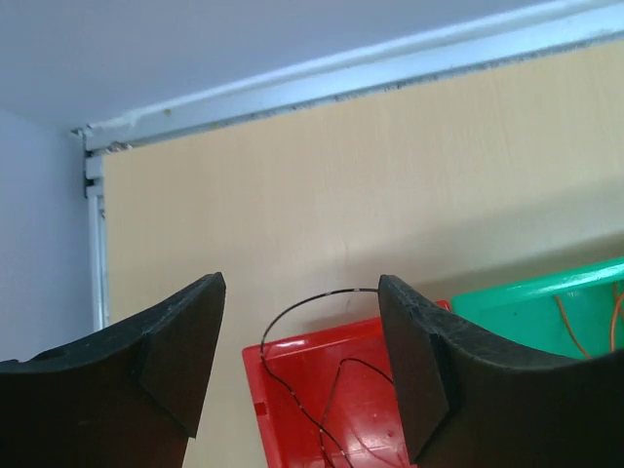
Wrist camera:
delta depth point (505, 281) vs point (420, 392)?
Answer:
16.7cm.
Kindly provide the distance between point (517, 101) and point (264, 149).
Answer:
19.5cm.
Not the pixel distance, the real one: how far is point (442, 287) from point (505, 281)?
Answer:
4.2cm.
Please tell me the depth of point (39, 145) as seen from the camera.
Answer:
35.7cm.
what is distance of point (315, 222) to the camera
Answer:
30.0cm.
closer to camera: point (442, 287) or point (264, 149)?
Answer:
Point (442, 287).
